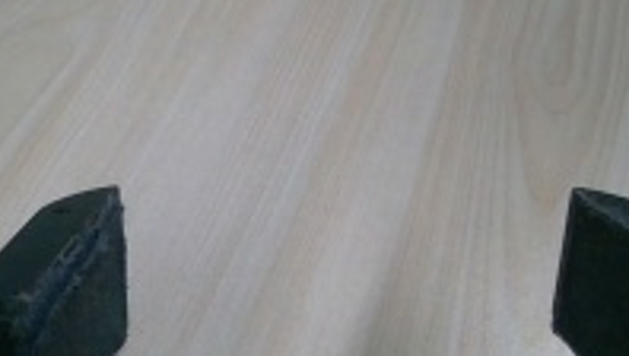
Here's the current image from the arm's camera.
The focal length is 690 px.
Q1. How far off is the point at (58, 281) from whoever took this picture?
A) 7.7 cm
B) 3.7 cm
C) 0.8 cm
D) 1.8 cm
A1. A) 7.7 cm

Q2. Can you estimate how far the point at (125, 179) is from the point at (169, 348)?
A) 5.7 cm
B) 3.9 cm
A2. A) 5.7 cm

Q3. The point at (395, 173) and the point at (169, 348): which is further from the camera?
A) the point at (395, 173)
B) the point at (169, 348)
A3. A) the point at (395, 173)

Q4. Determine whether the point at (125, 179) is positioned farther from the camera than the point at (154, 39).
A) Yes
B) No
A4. B) No

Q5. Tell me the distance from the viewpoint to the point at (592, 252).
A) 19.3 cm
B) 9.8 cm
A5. B) 9.8 cm

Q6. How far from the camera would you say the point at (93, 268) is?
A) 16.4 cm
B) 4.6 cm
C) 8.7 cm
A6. C) 8.7 cm

